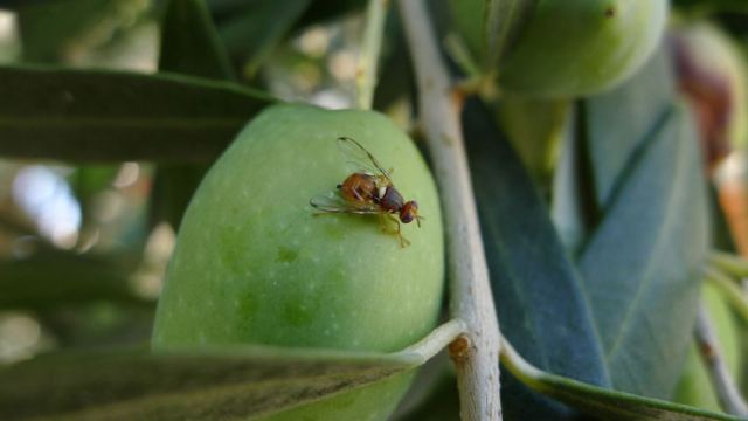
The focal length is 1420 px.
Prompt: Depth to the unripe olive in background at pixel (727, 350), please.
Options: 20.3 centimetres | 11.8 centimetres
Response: 11.8 centimetres

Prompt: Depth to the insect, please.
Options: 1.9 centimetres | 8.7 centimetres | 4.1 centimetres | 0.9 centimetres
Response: 8.7 centimetres

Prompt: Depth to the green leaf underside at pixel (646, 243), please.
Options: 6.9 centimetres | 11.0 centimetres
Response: 11.0 centimetres

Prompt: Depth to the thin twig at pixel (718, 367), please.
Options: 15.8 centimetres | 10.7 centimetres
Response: 10.7 centimetres

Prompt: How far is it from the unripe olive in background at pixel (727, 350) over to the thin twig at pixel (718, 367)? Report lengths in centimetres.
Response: 1.2 centimetres

